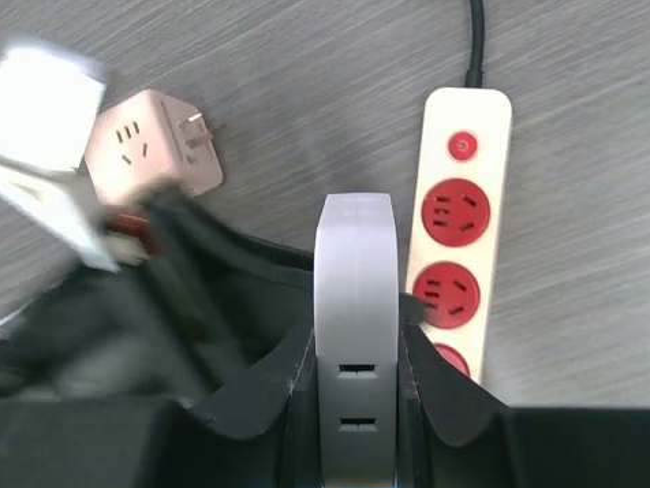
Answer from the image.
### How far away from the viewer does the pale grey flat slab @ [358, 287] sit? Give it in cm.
~10.1 cm

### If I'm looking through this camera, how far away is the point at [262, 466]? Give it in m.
~0.067 m

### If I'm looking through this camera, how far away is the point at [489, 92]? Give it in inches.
~10.8 in

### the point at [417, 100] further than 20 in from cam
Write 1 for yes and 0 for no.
0

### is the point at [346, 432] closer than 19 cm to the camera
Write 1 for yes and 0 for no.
1

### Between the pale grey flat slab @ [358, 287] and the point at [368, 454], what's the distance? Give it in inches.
~1.4 in

